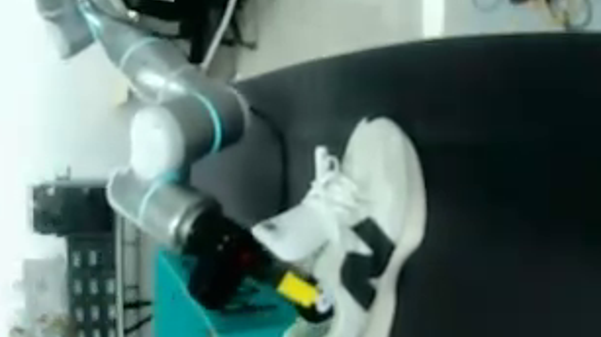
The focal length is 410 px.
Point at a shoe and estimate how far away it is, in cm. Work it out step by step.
Position in the image: (357, 224)
Edge pixels: (266, 246), (424, 231)
Size in pixels = sqrt((424 - 266)^2 + (246 - 231)^2) = 159 px
Physical size: about 17.6 cm
Depth = focal length * physical size / size in pixels = 410 * 17.6 / 159 = 45.4 cm
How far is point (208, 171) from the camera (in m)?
1.039
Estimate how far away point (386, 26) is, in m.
1.438
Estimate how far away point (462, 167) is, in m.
0.389
